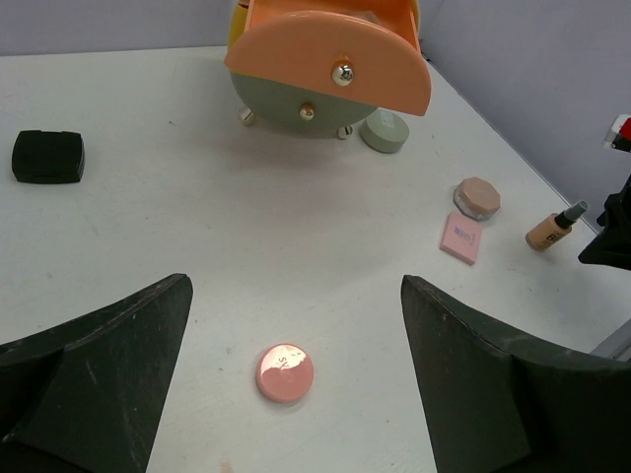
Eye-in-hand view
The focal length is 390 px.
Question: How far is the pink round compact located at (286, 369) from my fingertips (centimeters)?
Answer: 25.3

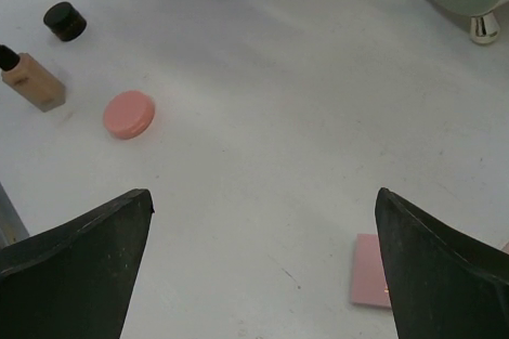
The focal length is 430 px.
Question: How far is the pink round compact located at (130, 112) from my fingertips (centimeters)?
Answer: 35.3

